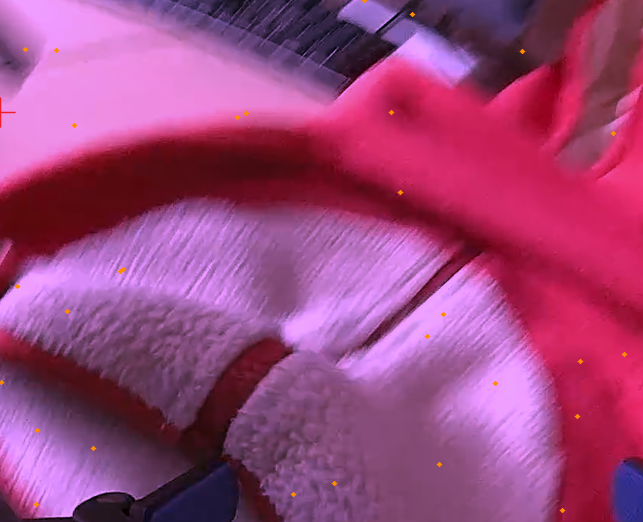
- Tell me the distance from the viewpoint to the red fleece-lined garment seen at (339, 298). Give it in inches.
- About 10.8 inches.
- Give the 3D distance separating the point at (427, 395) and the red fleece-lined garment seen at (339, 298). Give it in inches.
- Approximately 2.5 inches.
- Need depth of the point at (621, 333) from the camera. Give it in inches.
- Roughly 11.2 inches from the viewpoint.
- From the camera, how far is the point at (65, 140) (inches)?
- 12.8 inches or so.
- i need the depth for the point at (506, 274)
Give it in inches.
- Looks like 12.1 inches.
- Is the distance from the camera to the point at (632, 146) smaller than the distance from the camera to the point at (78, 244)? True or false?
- False
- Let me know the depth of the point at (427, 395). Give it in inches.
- The point at (427, 395) sits about 9.5 inches away.
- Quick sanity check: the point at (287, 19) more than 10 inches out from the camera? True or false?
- True
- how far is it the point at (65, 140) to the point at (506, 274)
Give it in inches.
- That's roughly 10.5 inches.
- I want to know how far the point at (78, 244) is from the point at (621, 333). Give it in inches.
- Somewhere around 10.9 inches.
